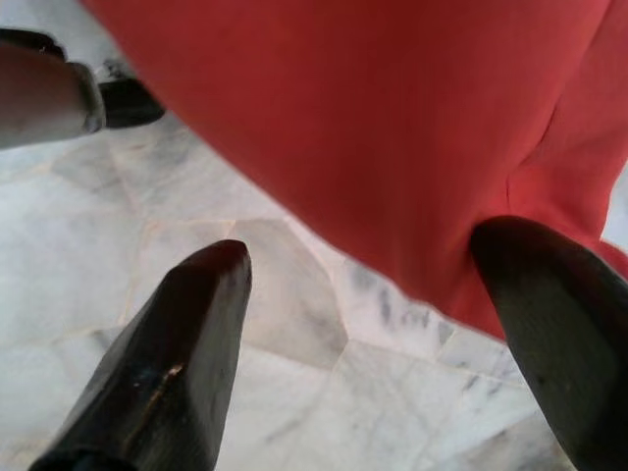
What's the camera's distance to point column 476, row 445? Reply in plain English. I'd say 36.7 inches.
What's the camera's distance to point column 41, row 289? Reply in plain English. I'd say 26.5 inches.
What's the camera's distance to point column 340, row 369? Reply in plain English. I'd say 32.0 inches.
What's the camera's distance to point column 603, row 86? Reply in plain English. I'd say 3.4 inches.
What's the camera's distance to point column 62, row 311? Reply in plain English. I'd say 27.0 inches.
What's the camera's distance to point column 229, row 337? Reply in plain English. I'd say 3.1 inches.
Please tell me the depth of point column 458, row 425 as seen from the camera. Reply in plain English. Estimated at 35.7 inches.
